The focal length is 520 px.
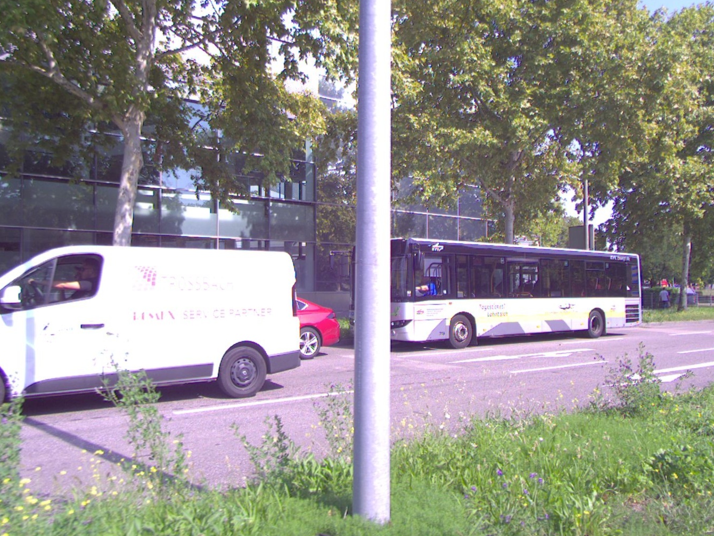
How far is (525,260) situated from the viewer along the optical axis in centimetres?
1796

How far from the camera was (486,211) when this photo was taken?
969 inches

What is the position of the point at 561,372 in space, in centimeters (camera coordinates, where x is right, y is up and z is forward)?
(343, -169, 904)

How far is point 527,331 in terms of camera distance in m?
18.4

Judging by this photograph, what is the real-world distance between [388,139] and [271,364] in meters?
5.24

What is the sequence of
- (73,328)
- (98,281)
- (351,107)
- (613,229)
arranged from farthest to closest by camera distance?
1. (613,229)
2. (98,281)
3. (73,328)
4. (351,107)

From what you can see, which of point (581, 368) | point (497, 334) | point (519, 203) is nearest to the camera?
point (581, 368)

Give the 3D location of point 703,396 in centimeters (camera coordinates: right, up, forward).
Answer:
(342, -122, 541)

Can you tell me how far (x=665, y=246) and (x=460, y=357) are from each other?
55.6m

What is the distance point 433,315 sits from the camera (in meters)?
13.0

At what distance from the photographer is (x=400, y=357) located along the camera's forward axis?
1106 cm

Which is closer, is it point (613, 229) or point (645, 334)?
point (645, 334)

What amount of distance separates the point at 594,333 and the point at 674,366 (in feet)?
23.2

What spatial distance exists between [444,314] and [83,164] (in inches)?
516

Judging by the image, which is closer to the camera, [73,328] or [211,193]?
[73,328]

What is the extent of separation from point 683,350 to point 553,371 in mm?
5171

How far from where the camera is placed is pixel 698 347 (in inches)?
519

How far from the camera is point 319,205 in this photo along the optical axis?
110ft

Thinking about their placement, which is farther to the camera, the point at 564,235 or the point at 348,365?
the point at 564,235

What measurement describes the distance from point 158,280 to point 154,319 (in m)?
0.47

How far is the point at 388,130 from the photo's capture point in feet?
8.26

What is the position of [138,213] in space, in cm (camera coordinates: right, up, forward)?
(-1140, 270, 2662)

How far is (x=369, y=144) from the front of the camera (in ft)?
8.14
